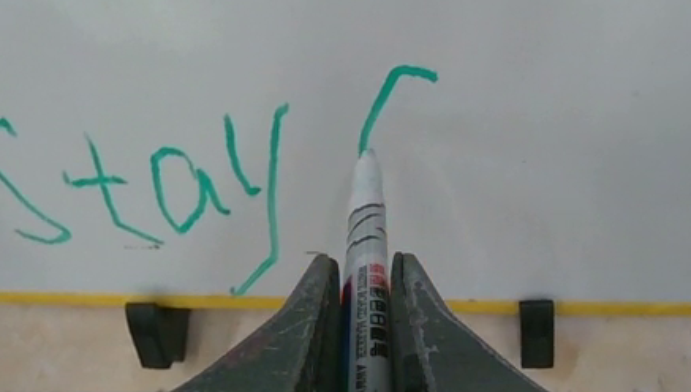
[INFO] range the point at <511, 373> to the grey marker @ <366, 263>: 5.8 cm
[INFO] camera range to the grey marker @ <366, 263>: 14.0 cm
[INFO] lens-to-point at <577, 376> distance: 27.7 cm
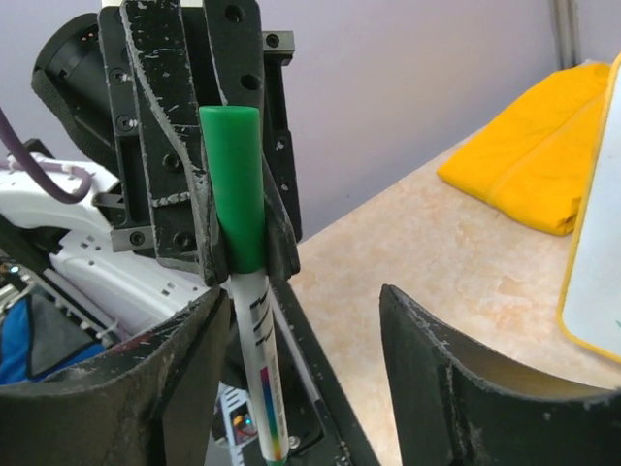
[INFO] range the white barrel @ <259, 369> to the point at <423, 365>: 5.3 cm
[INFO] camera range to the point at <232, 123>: 8.8 cm
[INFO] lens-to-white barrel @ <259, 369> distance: 12.7 cm
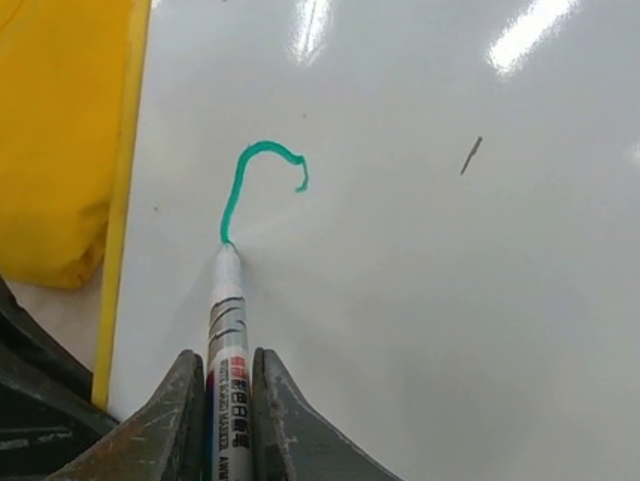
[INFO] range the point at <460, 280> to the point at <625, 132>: 5.8 cm
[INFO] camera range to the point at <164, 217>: 20.4 cm
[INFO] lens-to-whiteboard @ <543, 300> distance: 19.6 cm
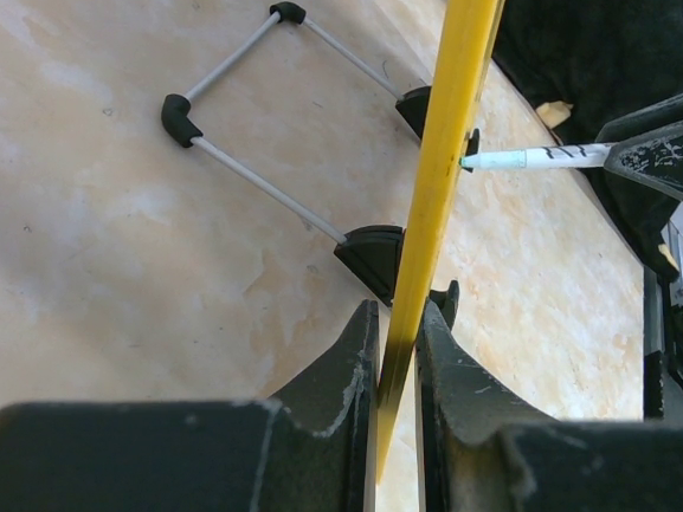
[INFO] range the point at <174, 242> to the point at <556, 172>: 46.2 cm
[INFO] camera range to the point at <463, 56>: 7.4 cm
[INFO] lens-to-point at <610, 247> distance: 55.1 cm
